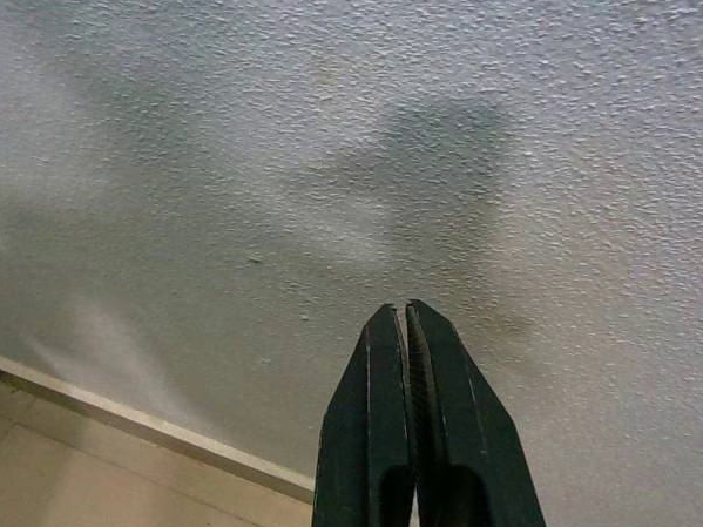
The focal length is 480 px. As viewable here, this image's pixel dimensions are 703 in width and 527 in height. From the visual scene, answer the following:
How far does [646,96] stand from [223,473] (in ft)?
2.58

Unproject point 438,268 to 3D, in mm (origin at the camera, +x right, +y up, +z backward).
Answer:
(45, -2, -248)

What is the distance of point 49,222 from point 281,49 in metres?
0.25

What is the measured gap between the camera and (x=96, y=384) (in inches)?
25.26

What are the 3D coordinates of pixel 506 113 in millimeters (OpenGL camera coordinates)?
(59, 57, -179)

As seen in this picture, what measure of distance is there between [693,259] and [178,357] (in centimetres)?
40.4

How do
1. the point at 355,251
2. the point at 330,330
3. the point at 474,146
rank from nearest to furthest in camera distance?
the point at 474,146 → the point at 355,251 → the point at 330,330

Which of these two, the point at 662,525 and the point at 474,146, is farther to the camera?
the point at 662,525

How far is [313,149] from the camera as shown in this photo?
21.9 centimetres

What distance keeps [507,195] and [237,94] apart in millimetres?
128

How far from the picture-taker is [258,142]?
228 mm

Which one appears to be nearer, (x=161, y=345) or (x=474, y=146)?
(x=474, y=146)

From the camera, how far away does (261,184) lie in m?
0.25

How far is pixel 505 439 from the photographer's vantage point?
0.238ft

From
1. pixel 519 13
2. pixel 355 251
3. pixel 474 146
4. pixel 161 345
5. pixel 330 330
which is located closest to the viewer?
pixel 519 13

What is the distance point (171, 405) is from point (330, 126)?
49.4 centimetres

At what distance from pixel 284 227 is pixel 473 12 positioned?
147mm

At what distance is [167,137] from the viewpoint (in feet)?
0.81

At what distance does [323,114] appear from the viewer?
8.05 inches

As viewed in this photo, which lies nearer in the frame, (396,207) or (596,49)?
(596,49)

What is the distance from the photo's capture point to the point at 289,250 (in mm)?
277

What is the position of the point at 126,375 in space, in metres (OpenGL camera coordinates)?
(-0.263, -0.130, -0.557)

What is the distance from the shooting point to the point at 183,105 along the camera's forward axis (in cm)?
22.7
